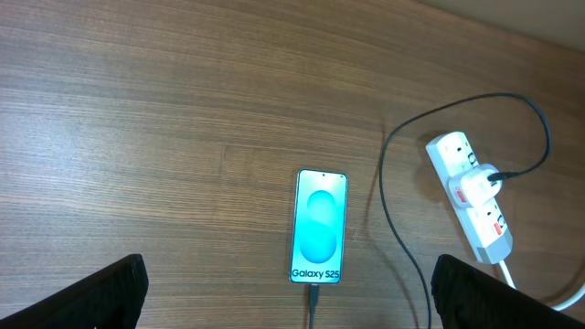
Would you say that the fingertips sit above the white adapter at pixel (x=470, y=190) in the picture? no
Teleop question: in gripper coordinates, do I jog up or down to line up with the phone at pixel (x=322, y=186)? down
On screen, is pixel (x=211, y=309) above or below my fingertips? below
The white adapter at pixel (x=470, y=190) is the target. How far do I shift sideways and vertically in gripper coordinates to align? right 9.6 inches, down 5.4 inches
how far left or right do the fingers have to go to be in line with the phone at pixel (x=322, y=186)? right 1.5 inches
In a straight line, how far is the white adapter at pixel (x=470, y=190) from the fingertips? about 15.6 inches
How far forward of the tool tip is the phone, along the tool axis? about 10.8 inches
